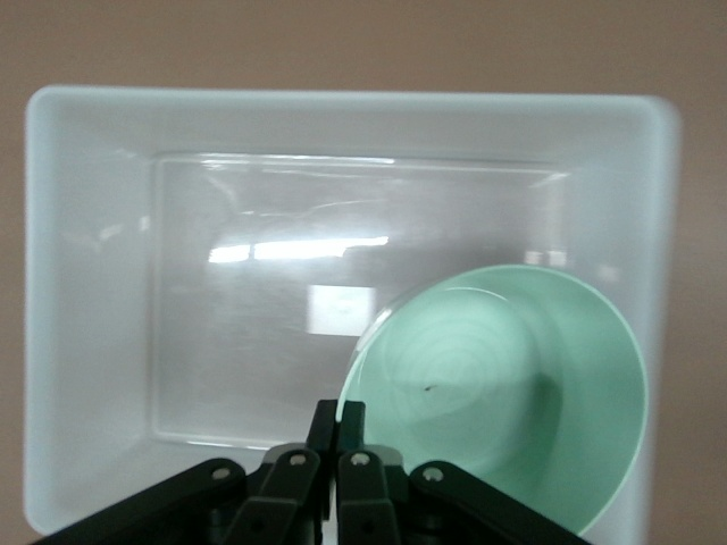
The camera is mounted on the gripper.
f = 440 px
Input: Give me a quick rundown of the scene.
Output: A translucent, whitish rectangular bin sits on a plain brown surface, with light reflecting off its bottom. A black gripper reaches in from the bottom edge, with its fingertips at the rim of a round, pale green container over the bin's lower right.
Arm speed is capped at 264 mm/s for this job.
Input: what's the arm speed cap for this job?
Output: 264 mm/s
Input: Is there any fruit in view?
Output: No, there's no fruit in view.
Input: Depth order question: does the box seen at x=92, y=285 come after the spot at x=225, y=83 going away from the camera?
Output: No.
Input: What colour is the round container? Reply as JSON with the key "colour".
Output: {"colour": "mint green"}
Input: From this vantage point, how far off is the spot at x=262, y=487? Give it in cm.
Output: 11
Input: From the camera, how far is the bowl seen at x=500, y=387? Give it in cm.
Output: 20
